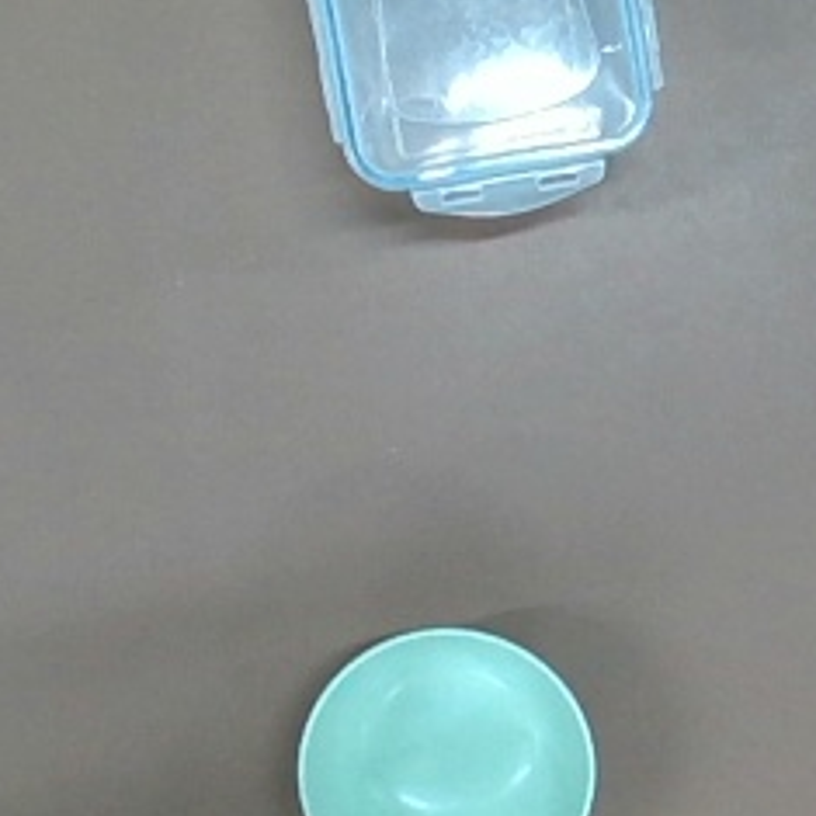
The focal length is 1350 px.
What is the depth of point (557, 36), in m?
0.59
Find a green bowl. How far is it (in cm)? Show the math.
Pixel: (446, 748)
Edges: (300, 772), (595, 772)
Size in the image = 595 - 300 = 295 px
Physical size ≈ 13.8 cm
Depth = focal length × physical size / size in the image = 1350 × 13.8 / 295 = 63.2 cm
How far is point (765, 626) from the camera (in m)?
0.65
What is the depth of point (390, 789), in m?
0.65
